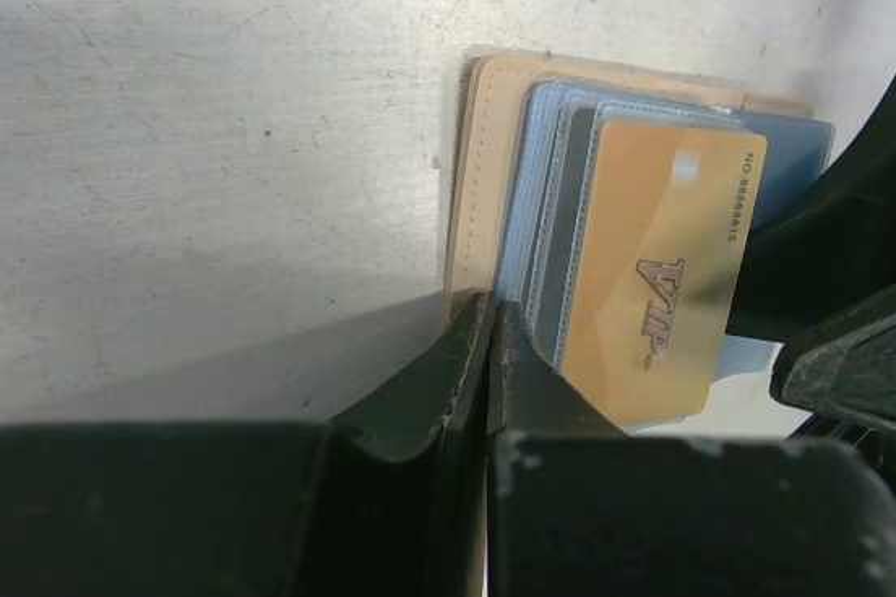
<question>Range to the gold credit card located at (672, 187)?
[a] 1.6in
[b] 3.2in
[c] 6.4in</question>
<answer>c</answer>
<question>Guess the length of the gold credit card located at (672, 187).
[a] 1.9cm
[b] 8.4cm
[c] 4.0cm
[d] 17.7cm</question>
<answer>b</answer>
